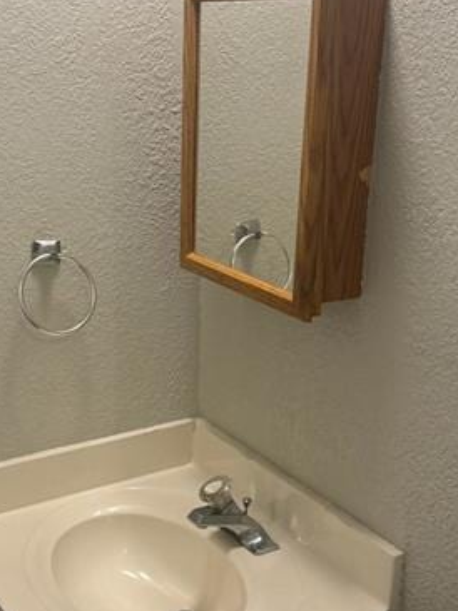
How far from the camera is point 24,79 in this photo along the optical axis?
1494 mm

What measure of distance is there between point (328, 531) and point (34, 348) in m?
0.61

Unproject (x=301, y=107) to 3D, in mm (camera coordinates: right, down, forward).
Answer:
(103, -281, 1310)

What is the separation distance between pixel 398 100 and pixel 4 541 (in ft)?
3.22

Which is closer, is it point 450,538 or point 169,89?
point 450,538

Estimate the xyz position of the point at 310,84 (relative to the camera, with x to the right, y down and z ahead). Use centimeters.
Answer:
(11, -30, 126)

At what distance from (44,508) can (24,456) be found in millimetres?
107

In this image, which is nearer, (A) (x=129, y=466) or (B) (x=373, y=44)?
(B) (x=373, y=44)

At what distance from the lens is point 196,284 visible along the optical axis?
69.2 inches

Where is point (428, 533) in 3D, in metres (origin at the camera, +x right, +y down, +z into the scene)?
(0.29, 0.33, 1.31)

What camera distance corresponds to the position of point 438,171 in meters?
1.21

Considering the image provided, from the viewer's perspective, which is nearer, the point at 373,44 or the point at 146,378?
the point at 373,44

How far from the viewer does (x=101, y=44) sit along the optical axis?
5.08 feet

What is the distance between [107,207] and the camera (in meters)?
1.63

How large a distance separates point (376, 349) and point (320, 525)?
339mm

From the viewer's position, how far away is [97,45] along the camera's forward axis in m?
1.55

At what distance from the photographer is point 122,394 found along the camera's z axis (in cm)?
174

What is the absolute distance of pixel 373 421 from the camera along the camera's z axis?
1.38 meters

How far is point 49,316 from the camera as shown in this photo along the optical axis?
1.62 meters

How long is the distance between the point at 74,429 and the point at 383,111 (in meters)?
0.83

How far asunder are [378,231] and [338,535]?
50 centimetres
